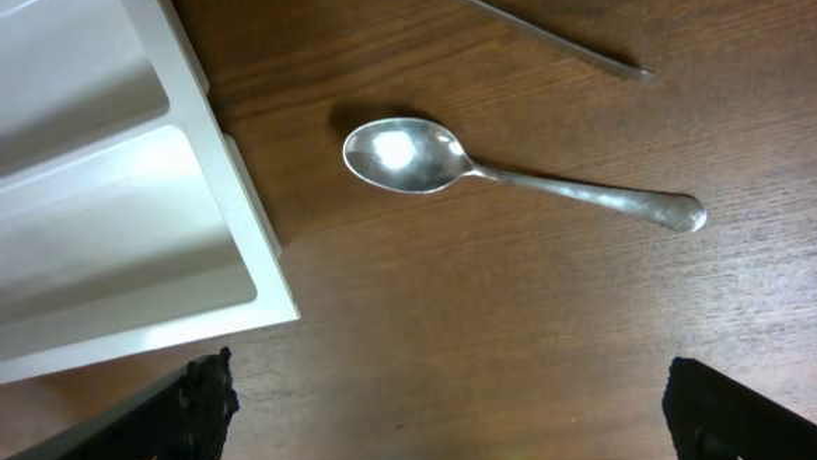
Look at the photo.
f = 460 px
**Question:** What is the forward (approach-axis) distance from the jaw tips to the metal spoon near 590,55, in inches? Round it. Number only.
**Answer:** 6

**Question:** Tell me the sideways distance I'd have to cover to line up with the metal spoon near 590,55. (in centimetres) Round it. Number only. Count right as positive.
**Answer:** 7

